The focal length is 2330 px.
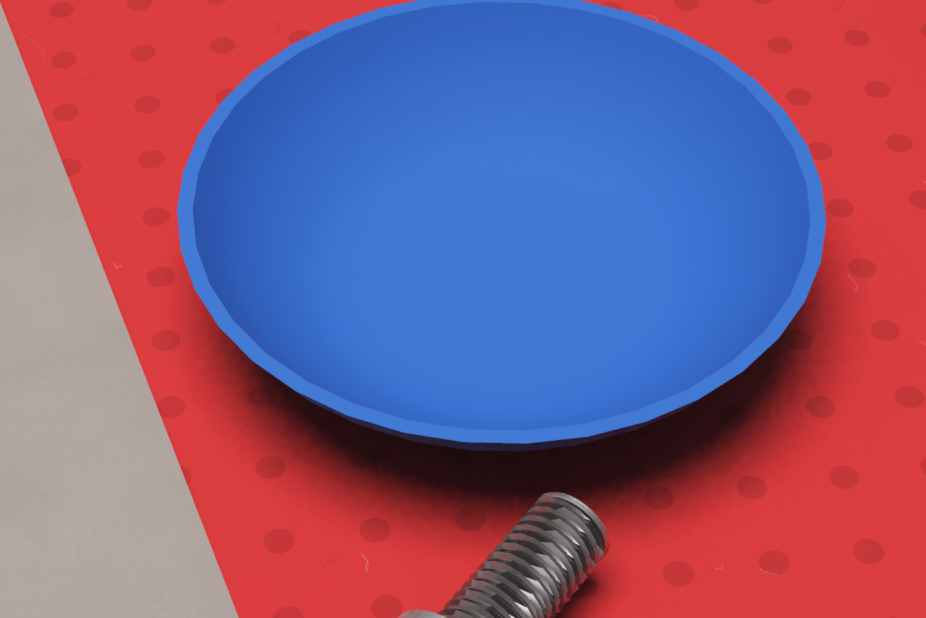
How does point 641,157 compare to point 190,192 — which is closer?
point 190,192

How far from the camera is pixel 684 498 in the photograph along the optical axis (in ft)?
1.422

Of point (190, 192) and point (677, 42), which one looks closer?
point (190, 192)

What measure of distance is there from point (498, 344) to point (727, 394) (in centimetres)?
4.6

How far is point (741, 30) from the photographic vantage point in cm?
52.7

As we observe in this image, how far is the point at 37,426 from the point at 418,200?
3.67 inches

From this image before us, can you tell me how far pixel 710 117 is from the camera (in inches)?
18.76

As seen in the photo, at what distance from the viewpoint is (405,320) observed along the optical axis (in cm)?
45.9

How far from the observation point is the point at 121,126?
1.655 ft

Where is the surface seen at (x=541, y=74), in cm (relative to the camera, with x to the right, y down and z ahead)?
(1.7, -4.9, 49.2)

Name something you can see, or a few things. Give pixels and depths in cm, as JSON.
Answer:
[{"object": "bowl", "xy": [501, 221], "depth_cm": 47.9}]

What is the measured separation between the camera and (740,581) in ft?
1.379

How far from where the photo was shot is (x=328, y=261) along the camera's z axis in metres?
0.469

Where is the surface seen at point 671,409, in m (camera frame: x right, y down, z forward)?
(0.037, 0.018, 0.411)

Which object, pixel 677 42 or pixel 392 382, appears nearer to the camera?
pixel 392 382

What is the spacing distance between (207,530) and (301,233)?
0.072 m

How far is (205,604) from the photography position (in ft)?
1.362

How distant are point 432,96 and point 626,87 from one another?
4.1cm
